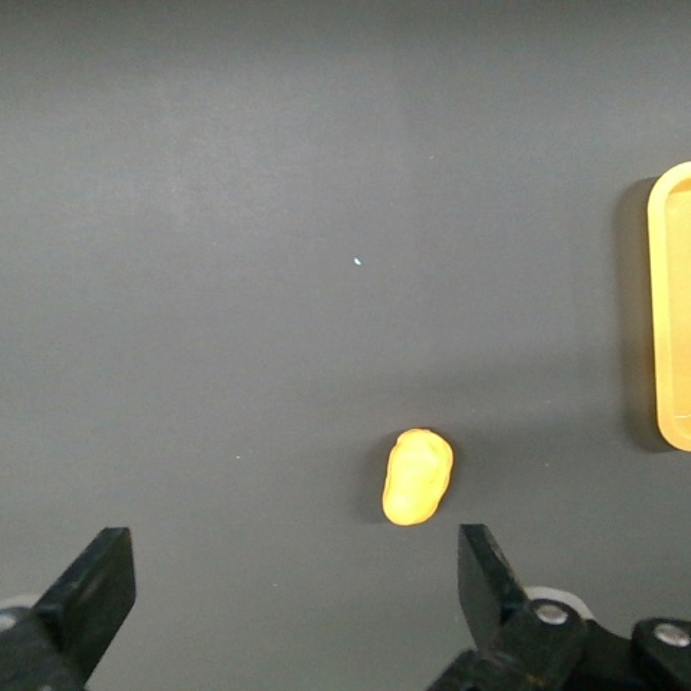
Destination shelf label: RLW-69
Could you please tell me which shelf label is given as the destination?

The destination shelf label is RLW-69.

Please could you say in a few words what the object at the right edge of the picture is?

A yellow tray

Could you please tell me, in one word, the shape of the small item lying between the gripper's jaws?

Oval

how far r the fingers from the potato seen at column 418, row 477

Approx. 361 mm.

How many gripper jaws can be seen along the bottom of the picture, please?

Two jaws

